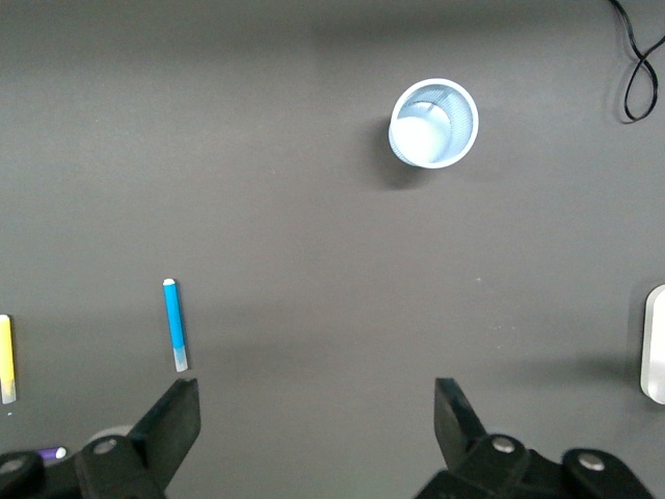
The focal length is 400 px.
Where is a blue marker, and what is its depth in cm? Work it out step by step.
Pixel: (169, 285)
Edges: (168, 278), (182, 370)
Apparent size = sqrt((182 - 168)^2 + (370 - 278)^2) = 93 px
Actual size: about 13.5 cm
Depth = focal length * actual size / apparent size = 400 * 13.5 / 93 = 58.1 cm
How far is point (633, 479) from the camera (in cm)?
9.2
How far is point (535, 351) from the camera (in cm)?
55.8
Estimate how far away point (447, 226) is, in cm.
53.1
